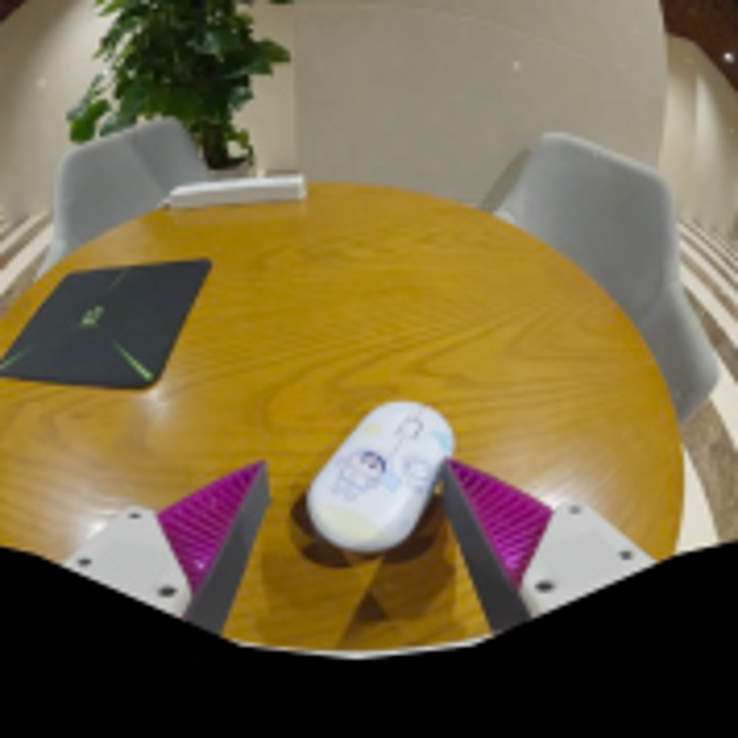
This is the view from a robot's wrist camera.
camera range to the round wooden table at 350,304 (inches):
13.1
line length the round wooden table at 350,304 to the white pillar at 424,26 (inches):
35.9
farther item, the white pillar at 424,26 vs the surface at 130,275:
white pillar at 424,26
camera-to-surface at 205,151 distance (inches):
56.2
